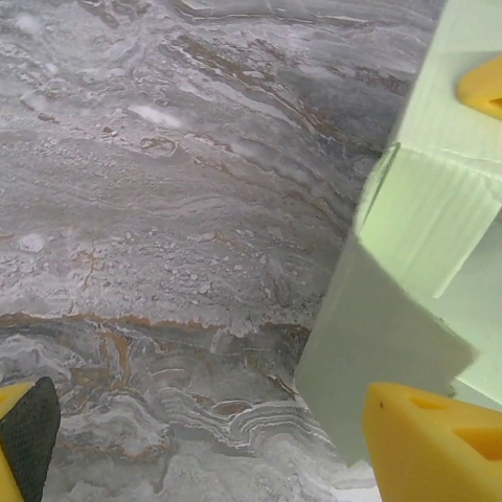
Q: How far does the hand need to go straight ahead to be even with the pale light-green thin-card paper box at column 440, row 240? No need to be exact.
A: 6 centimeters.
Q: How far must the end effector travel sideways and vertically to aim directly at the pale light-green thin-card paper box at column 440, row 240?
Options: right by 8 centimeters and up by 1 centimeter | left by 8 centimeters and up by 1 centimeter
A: right by 8 centimeters and up by 1 centimeter
